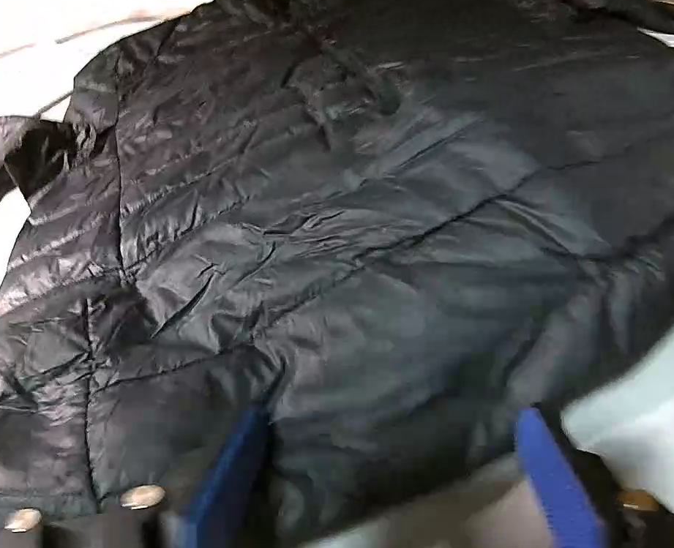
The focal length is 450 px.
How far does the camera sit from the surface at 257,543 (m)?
about 0.105 m
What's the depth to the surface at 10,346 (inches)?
about 6.8 in
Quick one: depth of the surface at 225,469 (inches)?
about 3.3 in
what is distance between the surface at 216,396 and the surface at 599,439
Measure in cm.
about 11.8 cm
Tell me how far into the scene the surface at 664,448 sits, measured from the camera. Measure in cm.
about 10.2 cm
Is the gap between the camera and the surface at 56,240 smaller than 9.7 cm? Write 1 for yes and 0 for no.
0
